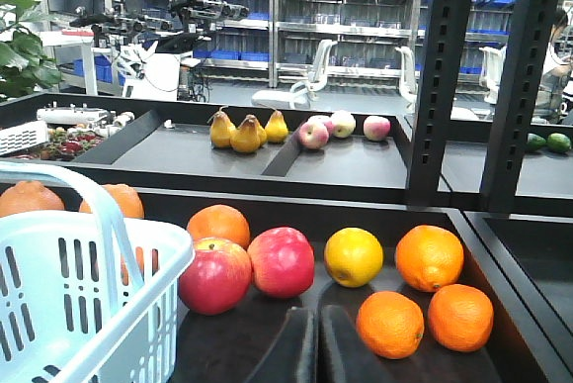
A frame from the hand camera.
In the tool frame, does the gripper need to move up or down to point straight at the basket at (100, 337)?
down
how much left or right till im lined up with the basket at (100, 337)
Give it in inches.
5.2 inches left
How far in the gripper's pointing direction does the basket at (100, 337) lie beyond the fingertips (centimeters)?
15.9 centimeters
